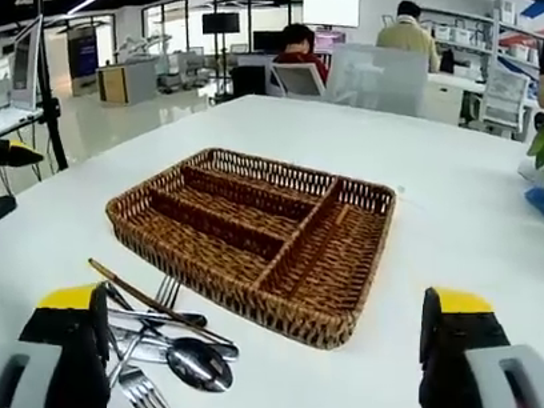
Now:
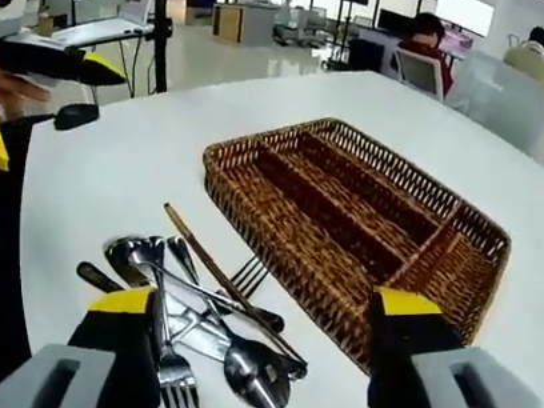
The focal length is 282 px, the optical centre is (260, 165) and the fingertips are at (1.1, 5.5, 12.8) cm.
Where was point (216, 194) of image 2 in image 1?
[125, 239]
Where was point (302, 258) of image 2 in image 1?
[205, 266]
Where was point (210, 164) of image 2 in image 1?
[113, 217]
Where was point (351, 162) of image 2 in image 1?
[230, 179]
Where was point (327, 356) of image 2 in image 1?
[249, 333]
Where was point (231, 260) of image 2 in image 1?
[150, 285]
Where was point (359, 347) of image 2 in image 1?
[271, 317]
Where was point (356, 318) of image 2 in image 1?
[260, 295]
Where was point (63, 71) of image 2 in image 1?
out of view
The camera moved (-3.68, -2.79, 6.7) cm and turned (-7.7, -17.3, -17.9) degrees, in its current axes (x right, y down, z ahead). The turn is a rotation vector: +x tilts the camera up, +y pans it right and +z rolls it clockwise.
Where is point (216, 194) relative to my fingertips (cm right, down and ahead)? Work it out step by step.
In image 1: (125, 239)
Lens distortion: too large to triangulate
Estimated depth ~ 33.0 cm
Right of the camera = (x - centre x) * depth / focal length = (216 - 260) * 33.0 / 282 = -5.1 cm
Down from the camera = (y - centre y) * depth / focal length = (194 - 165) * 33.0 / 282 = 3.4 cm
From the fingertips = (right, down, depth) - fingertips = (-5.1, 3.4, 33.0) - (1.1, 5.5, 12.8) = (-6.2, -2.1, 20.2) cm
Between the fingers? no
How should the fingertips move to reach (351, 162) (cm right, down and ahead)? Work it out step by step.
In image 1: (230, 179)
Lens distortion: too large to triangulate
Estimated depth ~ 36.5 cm
Right of the camera ~ 12.1 cm
Down from the camera ~ -0.4 cm
From the fingertips = (right, down, depth) - fingertips = (12.1, -0.4, 36.5) - (1.1, 5.5, 12.8) = (11.0, -5.9, 23.7) cm
Between the fingers? no
